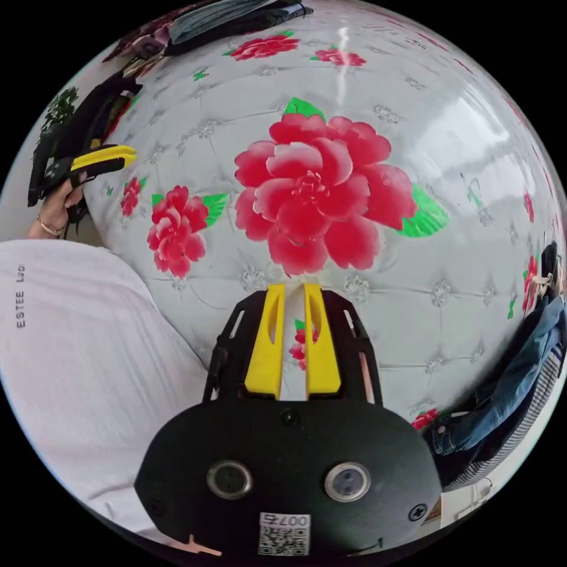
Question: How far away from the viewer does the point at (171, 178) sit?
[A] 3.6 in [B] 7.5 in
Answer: [B]

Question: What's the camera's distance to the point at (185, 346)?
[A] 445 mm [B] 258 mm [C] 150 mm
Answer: [B]

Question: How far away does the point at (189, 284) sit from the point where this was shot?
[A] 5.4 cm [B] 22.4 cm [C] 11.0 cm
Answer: [B]

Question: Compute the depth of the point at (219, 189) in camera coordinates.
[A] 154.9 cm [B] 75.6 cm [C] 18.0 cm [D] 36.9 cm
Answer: [C]

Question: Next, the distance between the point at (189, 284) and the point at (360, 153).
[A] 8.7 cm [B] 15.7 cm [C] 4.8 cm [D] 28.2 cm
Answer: [D]

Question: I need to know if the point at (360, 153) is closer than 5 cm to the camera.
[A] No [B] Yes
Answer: [A]

